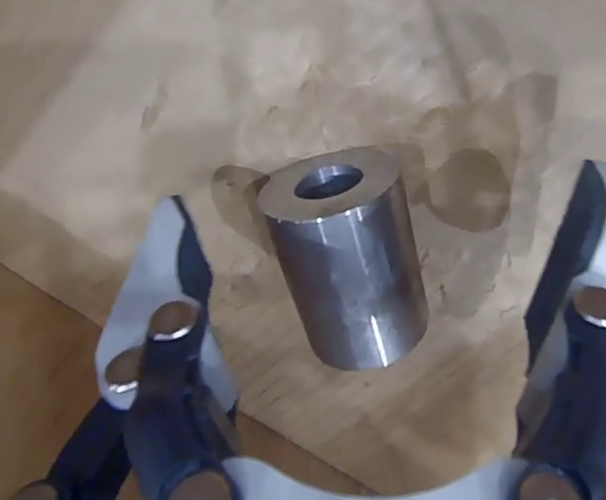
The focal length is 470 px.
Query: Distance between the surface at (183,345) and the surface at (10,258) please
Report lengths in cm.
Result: 11.3cm
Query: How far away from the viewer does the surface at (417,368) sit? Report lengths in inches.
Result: Its depth is about 7.6in.
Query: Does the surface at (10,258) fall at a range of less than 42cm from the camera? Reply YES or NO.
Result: YES
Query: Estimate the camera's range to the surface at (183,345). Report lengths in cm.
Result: It's 8.9cm away.
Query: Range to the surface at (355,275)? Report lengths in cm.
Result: I'd say 12.1cm.
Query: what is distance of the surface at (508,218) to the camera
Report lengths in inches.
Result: It's about 6.0in away.
